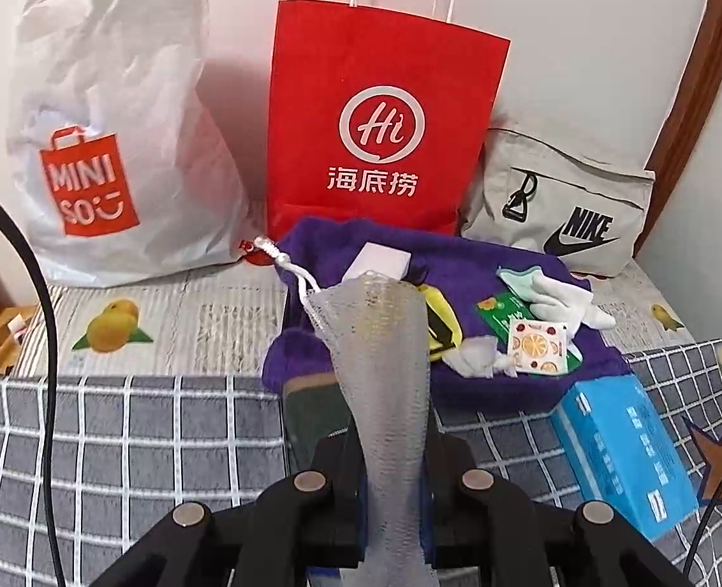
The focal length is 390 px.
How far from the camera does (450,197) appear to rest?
428mm

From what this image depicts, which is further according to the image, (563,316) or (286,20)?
(563,316)

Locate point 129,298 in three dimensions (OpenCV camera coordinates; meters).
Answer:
(-0.238, 0.004, 0.351)

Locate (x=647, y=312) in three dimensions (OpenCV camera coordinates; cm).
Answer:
(43.3, 2.7, 48.1)

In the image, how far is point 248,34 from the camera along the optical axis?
37.7cm

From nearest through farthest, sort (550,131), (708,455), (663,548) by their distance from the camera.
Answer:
(663,548)
(708,455)
(550,131)

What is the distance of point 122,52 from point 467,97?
0.314 m

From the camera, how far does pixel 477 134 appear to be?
37.7 centimetres

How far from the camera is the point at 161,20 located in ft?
0.679

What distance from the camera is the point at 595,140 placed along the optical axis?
49.7 cm

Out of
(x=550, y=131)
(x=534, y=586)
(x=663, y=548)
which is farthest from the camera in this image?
(x=550, y=131)

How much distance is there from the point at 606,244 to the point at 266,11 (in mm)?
547

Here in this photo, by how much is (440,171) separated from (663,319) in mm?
430

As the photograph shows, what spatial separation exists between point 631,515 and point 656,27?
72.5 centimetres

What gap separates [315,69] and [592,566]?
0.383 m

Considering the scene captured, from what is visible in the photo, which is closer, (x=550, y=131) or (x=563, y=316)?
(x=563, y=316)

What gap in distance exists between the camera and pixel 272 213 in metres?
0.431

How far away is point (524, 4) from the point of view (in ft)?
1.282

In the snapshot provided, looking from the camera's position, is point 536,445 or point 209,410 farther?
point 536,445

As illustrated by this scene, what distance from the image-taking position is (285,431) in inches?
10.99

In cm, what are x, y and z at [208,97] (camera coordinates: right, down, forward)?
(-19.3, -24.4, 42.0)

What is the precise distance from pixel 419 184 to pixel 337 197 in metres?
0.091

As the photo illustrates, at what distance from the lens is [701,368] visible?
382mm
